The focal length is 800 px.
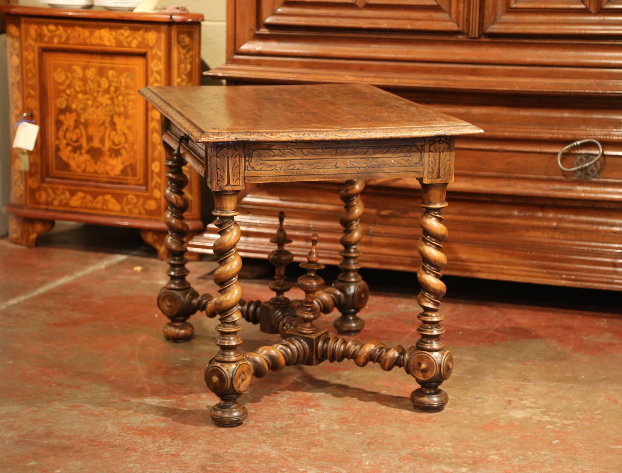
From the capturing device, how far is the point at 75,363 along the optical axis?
2834mm

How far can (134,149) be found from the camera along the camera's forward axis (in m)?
4.10

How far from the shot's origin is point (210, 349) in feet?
9.82

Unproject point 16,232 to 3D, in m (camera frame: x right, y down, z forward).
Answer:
(-1.62, -0.02, 4.41)

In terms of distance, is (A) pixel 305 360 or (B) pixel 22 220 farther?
(B) pixel 22 220

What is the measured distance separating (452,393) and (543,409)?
291mm

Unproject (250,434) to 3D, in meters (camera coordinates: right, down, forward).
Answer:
(-0.18, 0.57, 2.32)

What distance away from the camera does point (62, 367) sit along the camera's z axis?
279 centimetres

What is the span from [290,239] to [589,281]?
4.22ft

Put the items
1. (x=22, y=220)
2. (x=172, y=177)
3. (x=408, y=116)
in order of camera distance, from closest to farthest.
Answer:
(x=408, y=116) < (x=172, y=177) < (x=22, y=220)

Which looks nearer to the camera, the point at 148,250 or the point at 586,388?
the point at 586,388

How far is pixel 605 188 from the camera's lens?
3367 millimetres

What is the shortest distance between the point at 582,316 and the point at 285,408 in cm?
160

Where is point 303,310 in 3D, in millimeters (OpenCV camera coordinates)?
(-24, 251, 2699)

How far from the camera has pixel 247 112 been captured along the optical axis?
2484mm

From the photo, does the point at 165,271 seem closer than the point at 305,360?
No

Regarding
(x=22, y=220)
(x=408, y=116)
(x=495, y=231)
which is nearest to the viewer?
(x=408, y=116)

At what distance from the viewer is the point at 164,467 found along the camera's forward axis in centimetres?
211

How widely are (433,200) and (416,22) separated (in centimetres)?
136

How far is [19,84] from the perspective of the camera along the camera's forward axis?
4.21 m

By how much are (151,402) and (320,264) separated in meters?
0.70

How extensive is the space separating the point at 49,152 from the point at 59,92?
321 millimetres

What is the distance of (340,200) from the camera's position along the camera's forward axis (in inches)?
145
